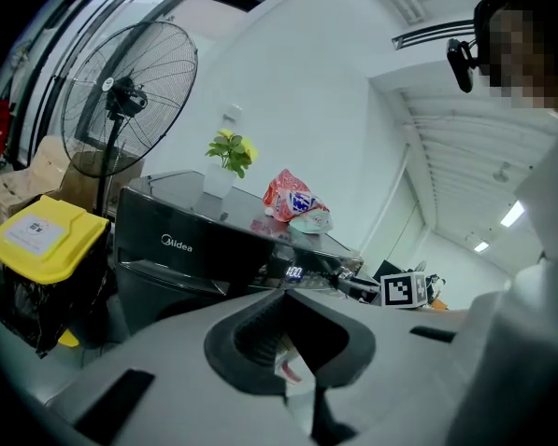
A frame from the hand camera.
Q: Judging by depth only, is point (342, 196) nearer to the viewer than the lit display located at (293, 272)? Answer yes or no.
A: No.
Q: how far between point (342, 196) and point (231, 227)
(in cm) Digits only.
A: 129.6
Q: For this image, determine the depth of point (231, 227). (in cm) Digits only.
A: 19.5
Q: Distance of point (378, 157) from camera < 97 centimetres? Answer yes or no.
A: No.
